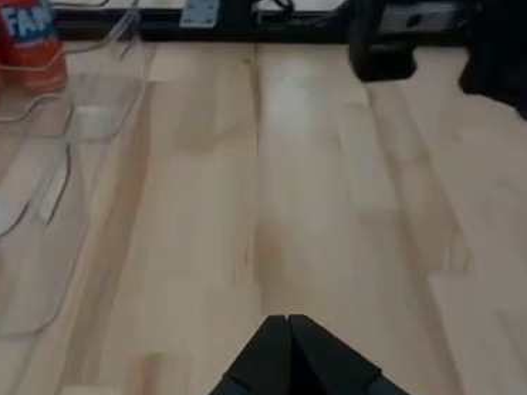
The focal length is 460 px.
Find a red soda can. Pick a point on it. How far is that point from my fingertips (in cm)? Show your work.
Where the fingertips would meet: at (282, 338), depth ≈ 11.0 cm
Red soda can: at (29, 39), depth ≈ 51.4 cm
Ahead = object depth − fingertip depth = 51.4 − 11.0 = 40.4 cm
Right of the fingertips ≈ -24.7 cm
Down from the fingertips ≈ -26.5 cm
Distance = √(ahead² + right² + down²) = √(40.4² + (-24.7)² + (-26.5)²) = 54.3 cm
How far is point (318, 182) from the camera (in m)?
0.461
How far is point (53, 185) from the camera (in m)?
0.453
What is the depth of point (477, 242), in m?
0.408
